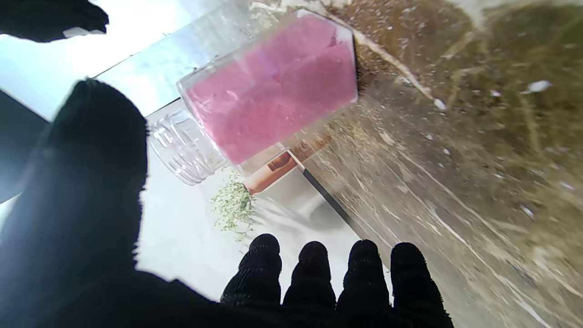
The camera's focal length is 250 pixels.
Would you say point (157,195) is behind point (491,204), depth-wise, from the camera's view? Yes
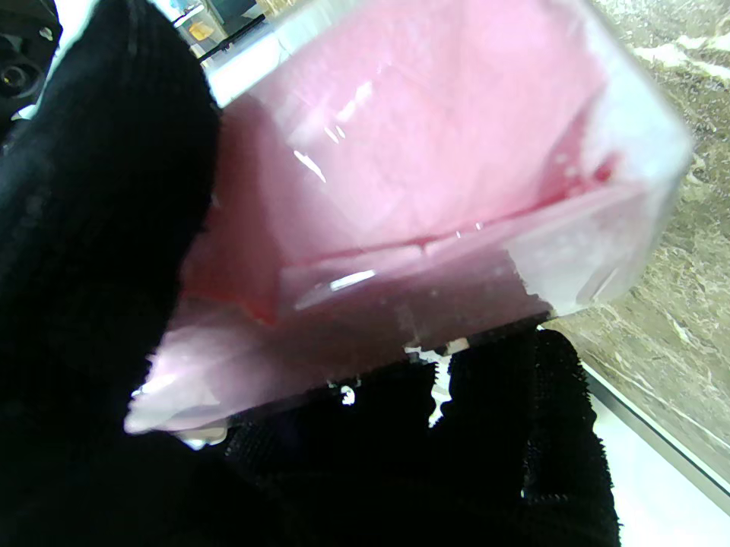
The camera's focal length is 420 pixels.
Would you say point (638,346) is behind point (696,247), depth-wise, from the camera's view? Yes
